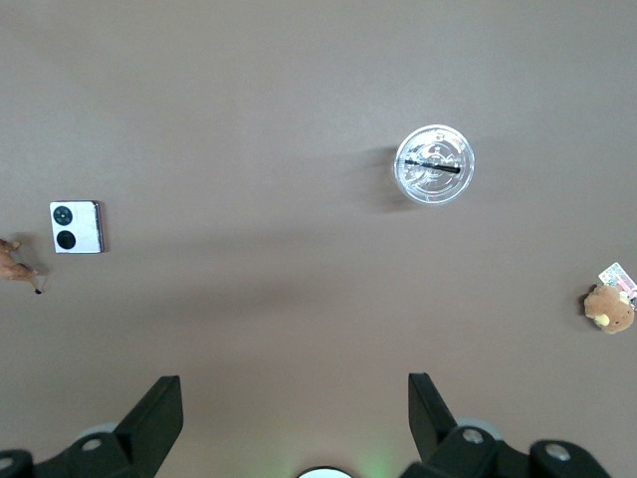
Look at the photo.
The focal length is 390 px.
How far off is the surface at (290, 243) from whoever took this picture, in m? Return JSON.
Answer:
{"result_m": 0.635}
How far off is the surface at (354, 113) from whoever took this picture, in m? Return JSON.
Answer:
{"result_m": 0.595}
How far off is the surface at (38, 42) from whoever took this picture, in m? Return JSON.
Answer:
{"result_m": 0.588}
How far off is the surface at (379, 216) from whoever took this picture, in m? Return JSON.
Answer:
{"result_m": 0.623}
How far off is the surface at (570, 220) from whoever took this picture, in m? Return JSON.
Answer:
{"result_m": 0.616}
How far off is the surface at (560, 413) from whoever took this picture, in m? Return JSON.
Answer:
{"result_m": 0.678}
